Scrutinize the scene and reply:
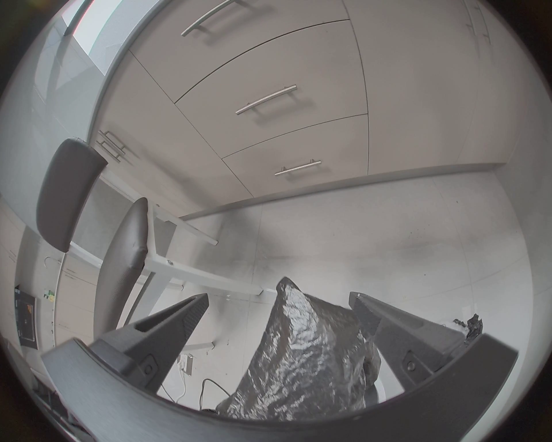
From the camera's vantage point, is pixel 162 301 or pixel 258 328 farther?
pixel 162 301

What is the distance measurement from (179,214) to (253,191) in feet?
1.867

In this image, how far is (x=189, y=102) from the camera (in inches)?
11.14

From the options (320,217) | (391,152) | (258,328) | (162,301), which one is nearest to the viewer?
(391,152)

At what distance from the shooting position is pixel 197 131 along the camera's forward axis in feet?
1.187

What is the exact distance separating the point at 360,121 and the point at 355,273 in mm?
439

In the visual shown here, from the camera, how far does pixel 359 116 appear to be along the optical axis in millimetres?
288

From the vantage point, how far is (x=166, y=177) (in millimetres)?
543

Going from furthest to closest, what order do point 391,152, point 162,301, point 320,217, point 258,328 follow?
point 162,301
point 320,217
point 258,328
point 391,152

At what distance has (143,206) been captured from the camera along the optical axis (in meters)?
0.338

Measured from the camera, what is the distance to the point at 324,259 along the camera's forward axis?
1.621 feet

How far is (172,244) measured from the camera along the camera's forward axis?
94.3cm

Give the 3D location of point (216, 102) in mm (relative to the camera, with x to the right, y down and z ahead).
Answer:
(-147, -293, 290)

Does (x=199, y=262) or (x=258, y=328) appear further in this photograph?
(x=199, y=262)

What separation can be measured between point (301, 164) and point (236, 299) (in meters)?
0.558

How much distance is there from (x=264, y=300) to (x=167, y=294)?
679 mm

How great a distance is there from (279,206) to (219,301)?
0.508 m

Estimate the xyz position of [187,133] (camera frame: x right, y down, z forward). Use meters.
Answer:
(-0.266, -0.264, 0.366)

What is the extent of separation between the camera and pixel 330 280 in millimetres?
451

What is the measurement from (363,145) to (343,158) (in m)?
0.071

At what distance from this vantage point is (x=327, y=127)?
1.089ft

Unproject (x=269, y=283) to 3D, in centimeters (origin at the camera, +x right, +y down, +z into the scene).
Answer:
(-2.5, 23.2, 53.2)

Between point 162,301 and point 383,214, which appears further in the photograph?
point 162,301
